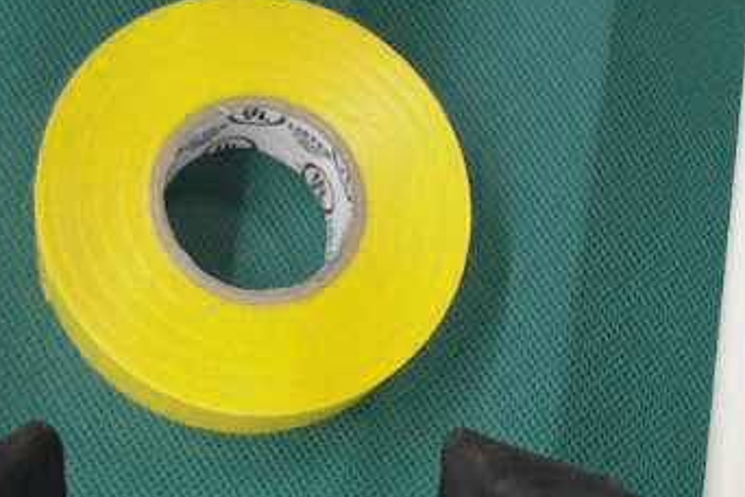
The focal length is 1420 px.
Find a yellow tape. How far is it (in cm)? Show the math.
Pixel: (218, 70)
Edge pixels: (35, 212), (469, 212)
Span in the image = 469 − 35 = 434 px
Physical span ≈ 7.3 cm
Depth = focal length × physical span ÷ span in the image = 1420 × 7.3 ÷ 434 = 23.9 cm
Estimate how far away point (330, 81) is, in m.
0.241
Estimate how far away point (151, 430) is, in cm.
24.4
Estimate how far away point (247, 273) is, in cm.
25.2
